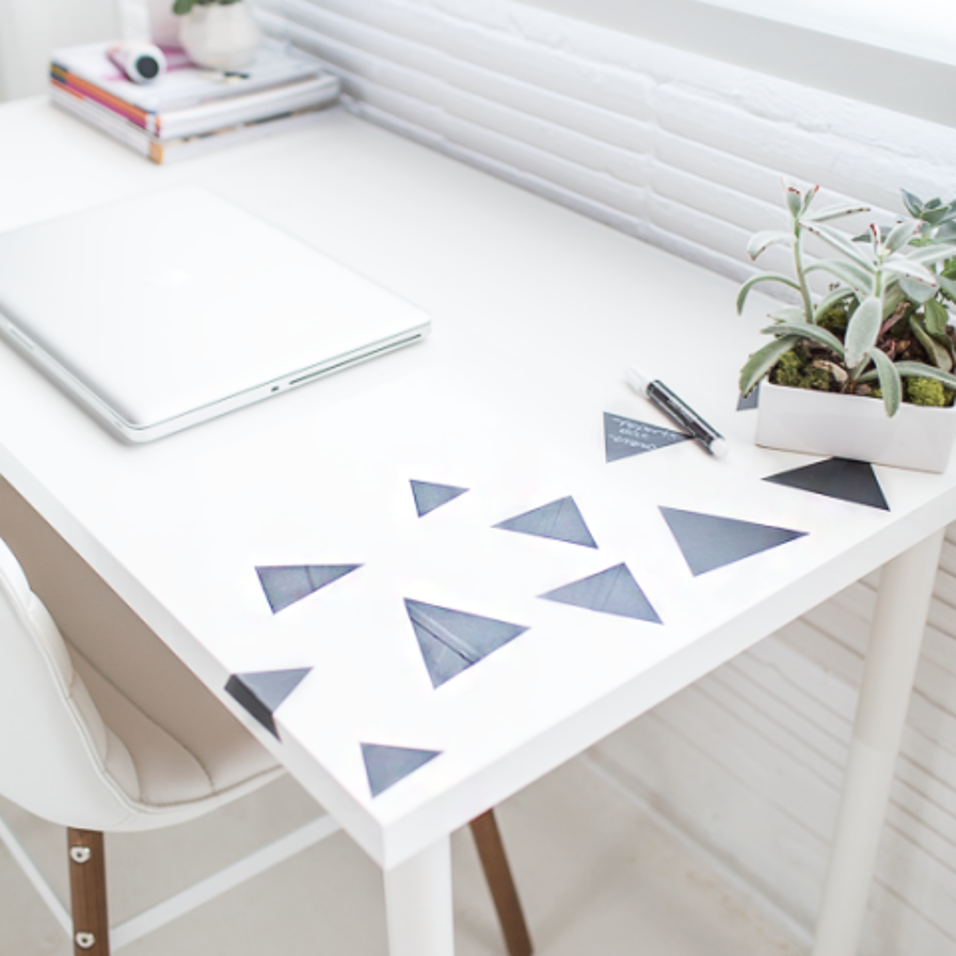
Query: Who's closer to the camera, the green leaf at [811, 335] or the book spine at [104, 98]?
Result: green leaf
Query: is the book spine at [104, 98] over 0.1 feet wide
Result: nope
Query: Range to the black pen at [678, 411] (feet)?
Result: 5.2
